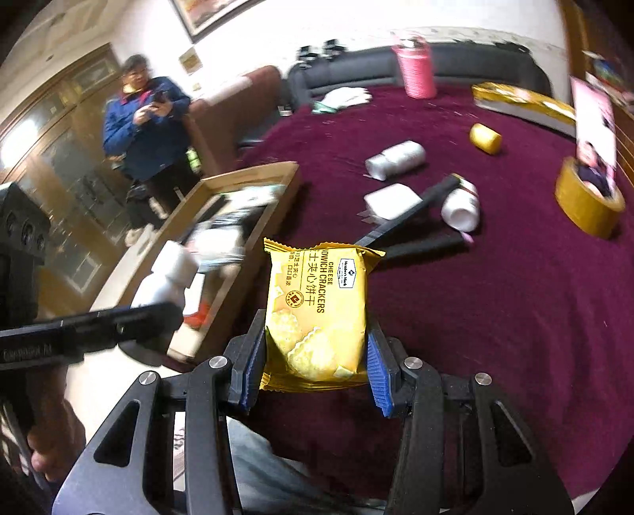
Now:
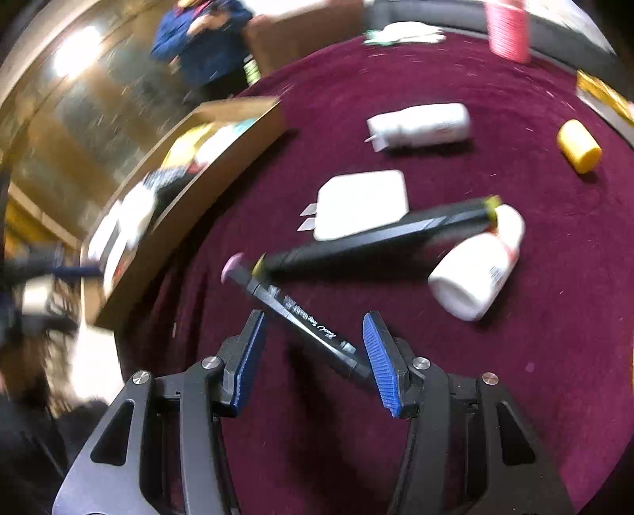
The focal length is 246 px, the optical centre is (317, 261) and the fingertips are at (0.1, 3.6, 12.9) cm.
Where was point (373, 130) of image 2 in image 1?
[374, 167]
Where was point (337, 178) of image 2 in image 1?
[372, 194]
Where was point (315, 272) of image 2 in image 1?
[390, 238]
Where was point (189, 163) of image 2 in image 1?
[247, 206]
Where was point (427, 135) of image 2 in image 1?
[406, 163]
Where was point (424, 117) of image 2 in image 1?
[398, 153]
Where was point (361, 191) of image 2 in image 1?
[391, 195]
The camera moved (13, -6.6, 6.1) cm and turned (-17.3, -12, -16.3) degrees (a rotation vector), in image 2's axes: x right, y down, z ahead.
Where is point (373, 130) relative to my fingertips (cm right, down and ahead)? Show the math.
Match in image 1: (374, 167)
Lens distortion: large, but it has little effect on this depth
With the camera's turn undone = (374, 167) rotated by (17.3, 12, 16.3) degrees = (493, 89)
Disparity in x = 493 - 373 = 120 px
Pixels from centre = 493 - 317 = 176 px
Depth = (focal length × move right - pixels from centre × move ahead) / disparity = (246 × 13 - 176 × 6.1) / 120 = (3198 - 1073.6) / 120 = 2124.4 / 120 = 17.7 cm
Right of the camera ≈ 4.6 cm
Down from the camera ≈ -10.7 cm
Offset = (right, down, depth) - fingertips = (4.6, -10.7, 17.7) - (0.1, 3.6, 12.9) = (4.5, -14.3, 4.8) cm
If I closed now, would that point be between the fingertips? no
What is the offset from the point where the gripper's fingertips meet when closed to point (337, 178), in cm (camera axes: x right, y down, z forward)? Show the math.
Match in image 1: (372, 194)
Lens distortion: small
With the camera's turn undone = (372, 194) rotated by (17.3, 12, 16.3) degrees = (475, 127)
Disparity in x = 475 - 337 = 138 px
Pixels from centre = 475 - 317 = 158 px
Depth = (focal length × move right - pixels from centre × move ahead) / disparity = (246 × 13 - 158 × 6.1) / 138 = (3198 - 963.8) / 138 = 2234.2 / 138 = 16.2 cm
Right of the camera = (x - centre x) × depth / focal length = (337 - 317) × 16.2 / 246 = 1.3 cm
Down from the camera = (y - centre y) × depth / focal length = (178 - 261) × 16.2 / 246 = -5.5 cm
Offset = (right, down, depth) - fingertips = (1.3, -5.5, 16.2) - (0.1, 3.6, 12.9) = (1.2, -9.1, 3.3) cm
If I closed now, would that point be between the fingertips? no
